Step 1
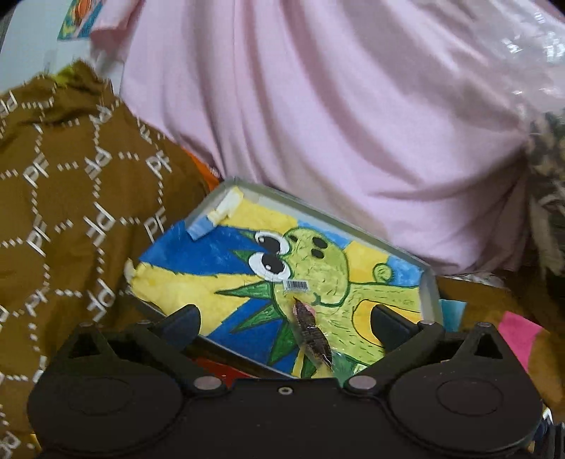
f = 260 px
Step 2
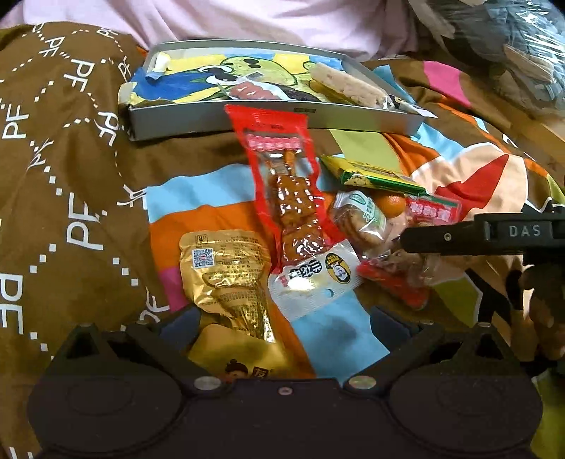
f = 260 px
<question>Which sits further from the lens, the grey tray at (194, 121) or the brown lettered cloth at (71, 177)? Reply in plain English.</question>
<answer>The farther one is the grey tray.</answer>
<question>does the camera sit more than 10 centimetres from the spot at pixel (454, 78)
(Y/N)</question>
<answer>Y.</answer>
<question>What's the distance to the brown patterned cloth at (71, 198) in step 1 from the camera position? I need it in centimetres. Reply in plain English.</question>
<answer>Looks like 18.7 centimetres.</answer>
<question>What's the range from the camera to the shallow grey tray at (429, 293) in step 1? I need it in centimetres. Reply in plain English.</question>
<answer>About 35.4 centimetres.</answer>
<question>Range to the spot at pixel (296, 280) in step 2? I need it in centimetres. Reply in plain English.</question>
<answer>Somewhere near 17.9 centimetres.</answer>
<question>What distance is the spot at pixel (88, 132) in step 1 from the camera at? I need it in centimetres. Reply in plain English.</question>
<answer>20.9 centimetres or so.</answer>
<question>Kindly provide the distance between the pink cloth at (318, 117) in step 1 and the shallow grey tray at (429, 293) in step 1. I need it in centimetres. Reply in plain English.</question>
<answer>Roughly 30.9 centimetres in a straight line.</answer>
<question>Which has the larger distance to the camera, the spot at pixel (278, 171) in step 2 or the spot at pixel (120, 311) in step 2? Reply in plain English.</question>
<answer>I'd go with the spot at pixel (278, 171) in step 2.</answer>
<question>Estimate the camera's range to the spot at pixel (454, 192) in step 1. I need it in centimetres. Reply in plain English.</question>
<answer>38.6 centimetres, roughly.</answer>
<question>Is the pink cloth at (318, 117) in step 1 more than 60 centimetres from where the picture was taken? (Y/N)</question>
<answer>N.</answer>
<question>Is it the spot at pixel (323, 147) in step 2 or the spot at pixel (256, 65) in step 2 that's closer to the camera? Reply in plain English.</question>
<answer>The spot at pixel (323, 147) in step 2 sits closer.</answer>
